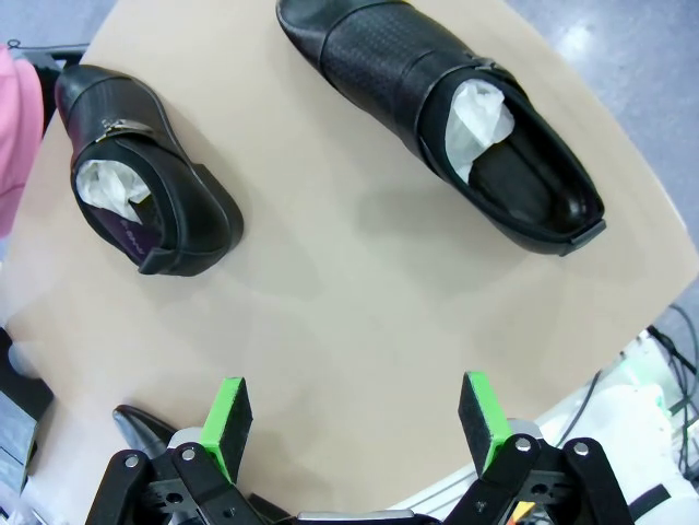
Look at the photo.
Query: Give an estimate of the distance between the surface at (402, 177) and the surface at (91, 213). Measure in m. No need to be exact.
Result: 0.25 metres
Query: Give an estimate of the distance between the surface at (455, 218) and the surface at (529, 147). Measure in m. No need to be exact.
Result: 0.08 metres
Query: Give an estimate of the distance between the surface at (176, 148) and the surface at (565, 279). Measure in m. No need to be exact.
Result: 0.33 metres
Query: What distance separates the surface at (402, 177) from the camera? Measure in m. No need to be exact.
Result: 0.30 metres
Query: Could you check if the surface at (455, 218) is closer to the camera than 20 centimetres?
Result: no
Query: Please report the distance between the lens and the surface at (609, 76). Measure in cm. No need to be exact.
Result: 94 centimetres
